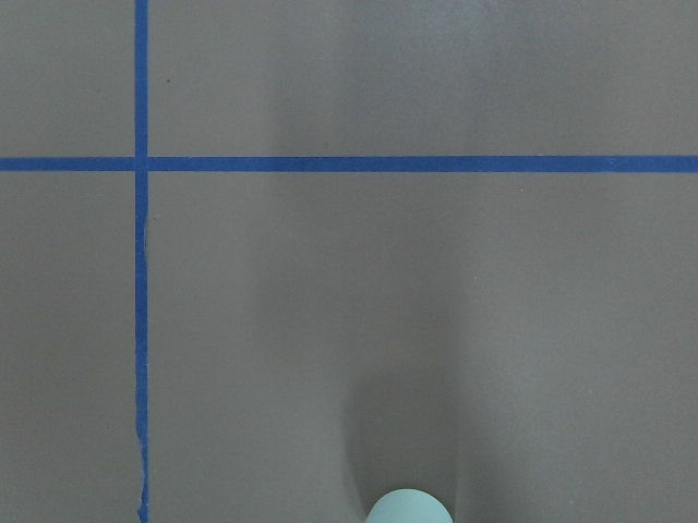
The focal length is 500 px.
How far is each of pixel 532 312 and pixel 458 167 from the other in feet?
0.341

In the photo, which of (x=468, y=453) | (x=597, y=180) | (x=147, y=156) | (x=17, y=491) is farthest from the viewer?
(x=17, y=491)

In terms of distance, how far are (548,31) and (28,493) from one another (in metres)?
0.503

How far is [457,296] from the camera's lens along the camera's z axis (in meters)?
0.328

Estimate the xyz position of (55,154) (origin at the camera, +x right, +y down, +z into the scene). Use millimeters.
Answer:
(-217, -78, 370)

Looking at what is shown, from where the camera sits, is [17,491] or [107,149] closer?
[107,149]

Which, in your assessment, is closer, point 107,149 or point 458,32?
point 458,32

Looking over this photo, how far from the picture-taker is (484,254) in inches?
12.71

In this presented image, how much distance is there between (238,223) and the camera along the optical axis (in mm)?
350

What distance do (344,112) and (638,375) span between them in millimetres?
250

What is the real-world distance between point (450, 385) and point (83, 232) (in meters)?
0.285

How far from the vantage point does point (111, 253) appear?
368 mm

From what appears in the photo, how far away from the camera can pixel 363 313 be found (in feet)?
1.113

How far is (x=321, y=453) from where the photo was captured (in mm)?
351

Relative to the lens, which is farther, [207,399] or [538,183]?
[207,399]

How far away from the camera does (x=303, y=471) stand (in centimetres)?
35.4

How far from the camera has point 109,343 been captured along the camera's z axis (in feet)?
1.226

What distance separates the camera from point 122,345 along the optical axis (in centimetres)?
37.2

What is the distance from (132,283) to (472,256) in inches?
9.54

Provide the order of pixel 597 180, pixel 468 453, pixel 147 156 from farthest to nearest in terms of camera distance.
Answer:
1. pixel 147 156
2. pixel 468 453
3. pixel 597 180

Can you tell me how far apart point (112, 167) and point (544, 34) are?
0.303m

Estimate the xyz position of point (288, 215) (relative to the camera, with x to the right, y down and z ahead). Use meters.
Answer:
(-0.041, -0.030, 0.343)

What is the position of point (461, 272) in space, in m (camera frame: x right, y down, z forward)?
(0.073, 0.009, 0.326)
